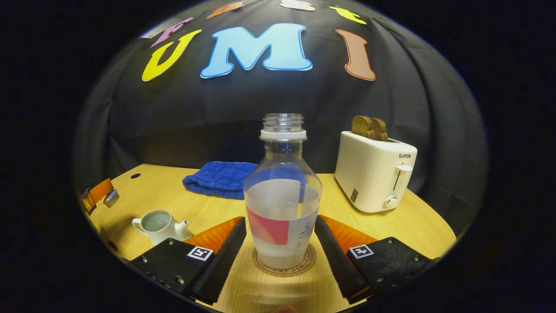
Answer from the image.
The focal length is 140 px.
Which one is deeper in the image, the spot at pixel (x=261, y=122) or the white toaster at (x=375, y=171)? The farther one is the spot at pixel (x=261, y=122).
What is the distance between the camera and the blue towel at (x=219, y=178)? About 32.8 cm from the camera.
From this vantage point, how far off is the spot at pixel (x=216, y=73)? Estimated at 33.1 cm.
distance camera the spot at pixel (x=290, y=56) Maybe 32.1 cm.
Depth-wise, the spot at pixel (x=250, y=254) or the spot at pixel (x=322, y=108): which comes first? Going with the spot at pixel (x=250, y=254).
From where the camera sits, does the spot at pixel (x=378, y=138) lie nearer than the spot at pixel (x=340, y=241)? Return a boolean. false
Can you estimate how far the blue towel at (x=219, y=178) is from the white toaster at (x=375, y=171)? Somewhere around 34.8 cm.
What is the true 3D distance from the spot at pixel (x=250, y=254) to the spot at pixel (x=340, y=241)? Around 14.1 cm.
